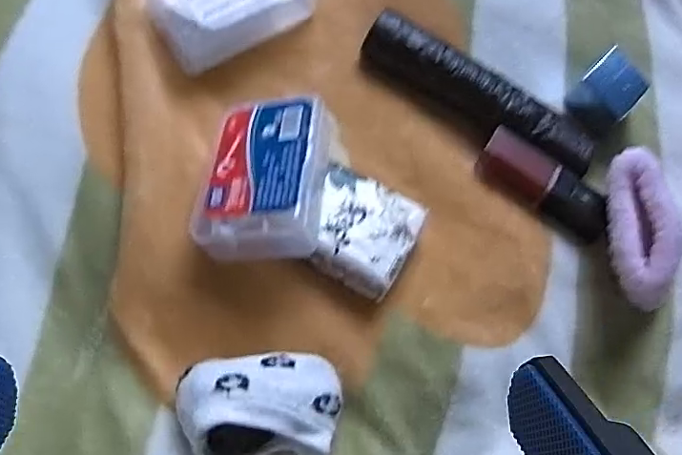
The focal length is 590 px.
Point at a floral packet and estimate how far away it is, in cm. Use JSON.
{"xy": [375, 234], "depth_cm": 26.3}
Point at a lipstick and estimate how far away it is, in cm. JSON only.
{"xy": [537, 181], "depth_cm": 28.8}
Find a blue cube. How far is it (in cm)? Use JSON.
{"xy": [606, 88], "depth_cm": 29.7}
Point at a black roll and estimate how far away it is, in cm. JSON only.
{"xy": [475, 86], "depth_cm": 30.9}
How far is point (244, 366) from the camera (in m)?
0.236
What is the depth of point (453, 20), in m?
0.339
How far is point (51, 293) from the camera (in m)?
0.262
